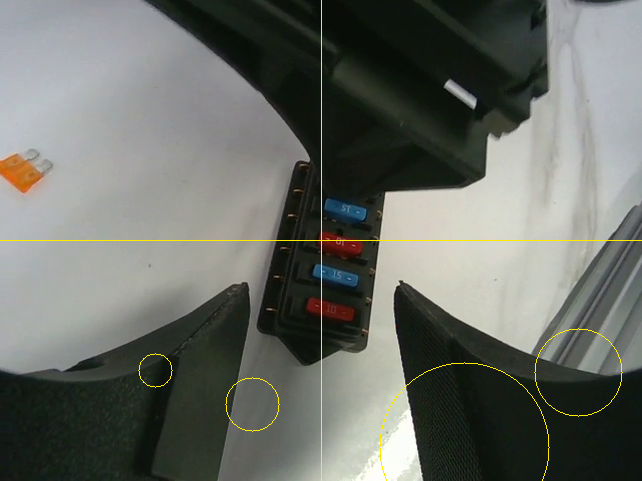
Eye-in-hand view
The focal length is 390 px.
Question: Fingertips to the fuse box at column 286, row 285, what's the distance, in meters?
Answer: Around 0.020m to the fuse box at column 286, row 285.

